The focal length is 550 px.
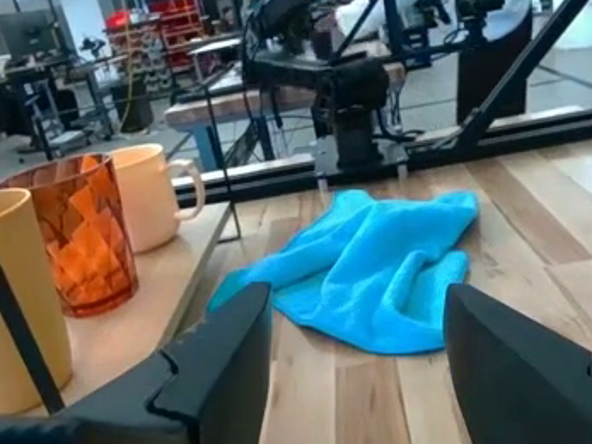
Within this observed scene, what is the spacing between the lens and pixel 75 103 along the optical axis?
4.726m

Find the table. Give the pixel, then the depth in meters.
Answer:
[587,296], 0.408 meters

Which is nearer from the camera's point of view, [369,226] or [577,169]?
[369,226]

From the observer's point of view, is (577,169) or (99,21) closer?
(577,169)

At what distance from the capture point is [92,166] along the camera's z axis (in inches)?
18.06

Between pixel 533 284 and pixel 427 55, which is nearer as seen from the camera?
pixel 533 284

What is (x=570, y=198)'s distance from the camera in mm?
568

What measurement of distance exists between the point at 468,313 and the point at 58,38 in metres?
5.196

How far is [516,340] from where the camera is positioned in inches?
3.04

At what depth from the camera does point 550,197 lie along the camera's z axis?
0.584 meters

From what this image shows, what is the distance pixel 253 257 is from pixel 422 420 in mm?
313

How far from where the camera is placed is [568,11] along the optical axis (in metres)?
0.680

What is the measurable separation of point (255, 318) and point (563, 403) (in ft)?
0.155

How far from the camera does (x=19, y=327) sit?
241 mm

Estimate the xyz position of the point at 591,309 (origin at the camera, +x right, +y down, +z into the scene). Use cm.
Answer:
(21.4, 6.4, 39.2)

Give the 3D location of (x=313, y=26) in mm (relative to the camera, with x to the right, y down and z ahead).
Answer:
(23, -255, 716)

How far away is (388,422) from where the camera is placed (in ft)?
1.098

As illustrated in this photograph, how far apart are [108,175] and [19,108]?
15.589 ft
